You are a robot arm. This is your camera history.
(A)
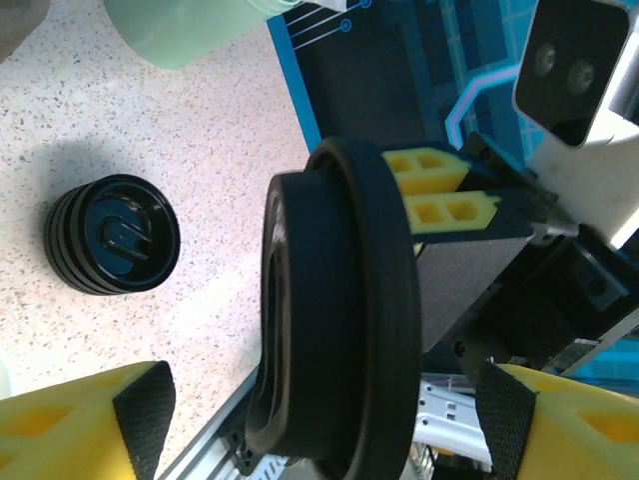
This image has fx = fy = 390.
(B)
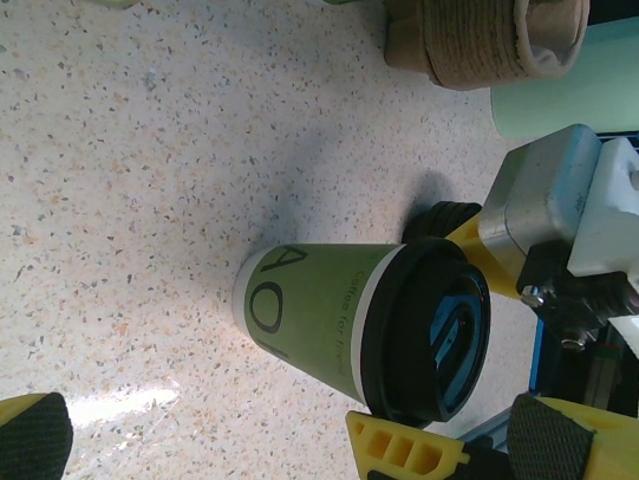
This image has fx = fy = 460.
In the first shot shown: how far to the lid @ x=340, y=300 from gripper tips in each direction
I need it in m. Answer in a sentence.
Move the gripper 0.003 meters to the right, 0.032 meters up and 0.012 meters back.

